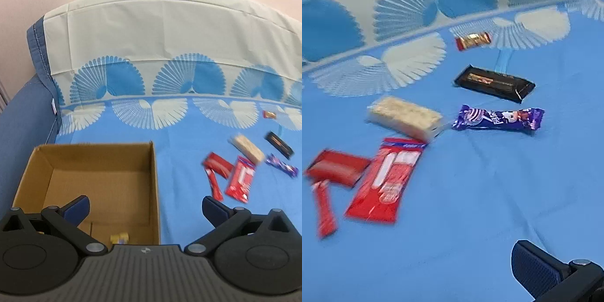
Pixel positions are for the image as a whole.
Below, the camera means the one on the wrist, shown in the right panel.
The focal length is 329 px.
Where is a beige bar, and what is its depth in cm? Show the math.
Pixel: (405, 116)
Edge pixels: (401, 133), (411, 103)
Span in the image = √((411 - 401)² + (133 - 103)²) = 32 px
Actual span ≈ 4.6 cm
Distance from the camera = focal length · actual span / span in the image = 329 · 4.6 / 32 = 47.3 cm
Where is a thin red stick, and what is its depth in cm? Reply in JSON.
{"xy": [326, 207], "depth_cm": 38.9}
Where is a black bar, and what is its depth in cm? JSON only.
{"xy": [494, 83], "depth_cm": 47.6}
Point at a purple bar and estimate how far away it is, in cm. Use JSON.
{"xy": [499, 118], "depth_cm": 41.0}
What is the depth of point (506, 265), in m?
0.29
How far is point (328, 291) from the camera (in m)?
0.31
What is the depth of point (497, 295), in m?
0.27
